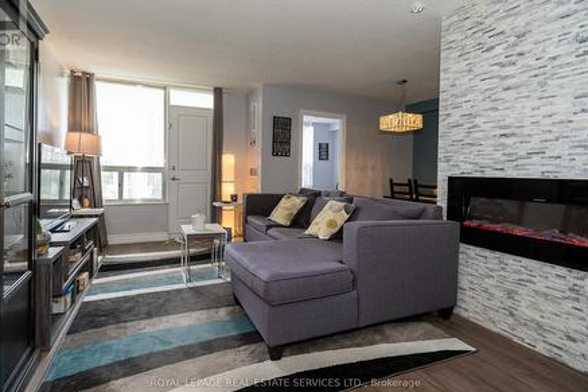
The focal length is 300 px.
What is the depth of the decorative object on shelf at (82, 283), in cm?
266.4
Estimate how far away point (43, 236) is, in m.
1.91
